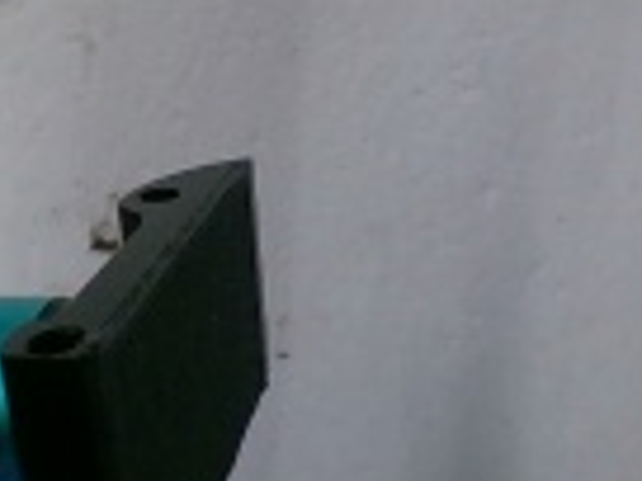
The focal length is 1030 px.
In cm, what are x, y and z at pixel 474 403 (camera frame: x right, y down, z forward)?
(3.3, 3.4, 21.6)

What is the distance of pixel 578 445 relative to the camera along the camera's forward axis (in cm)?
21.4

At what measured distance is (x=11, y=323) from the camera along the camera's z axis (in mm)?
87

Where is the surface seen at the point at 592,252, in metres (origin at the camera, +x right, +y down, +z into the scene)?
(0.057, 0.003, 0.208)

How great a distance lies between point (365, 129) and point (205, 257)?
118mm

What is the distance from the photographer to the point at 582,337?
21.0 cm

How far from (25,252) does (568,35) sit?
12.0 centimetres

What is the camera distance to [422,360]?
21.6 cm

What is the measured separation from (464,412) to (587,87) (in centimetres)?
7.3

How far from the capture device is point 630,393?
0.211 metres

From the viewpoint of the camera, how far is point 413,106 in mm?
209

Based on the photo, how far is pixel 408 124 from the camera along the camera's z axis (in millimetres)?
209

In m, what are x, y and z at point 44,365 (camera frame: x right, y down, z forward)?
(-0.019, 0.009, 0.077)

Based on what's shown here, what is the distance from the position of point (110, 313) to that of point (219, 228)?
2.2 cm

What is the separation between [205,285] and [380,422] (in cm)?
13.0

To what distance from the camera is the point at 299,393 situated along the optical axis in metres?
0.221

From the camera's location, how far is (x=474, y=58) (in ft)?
0.674
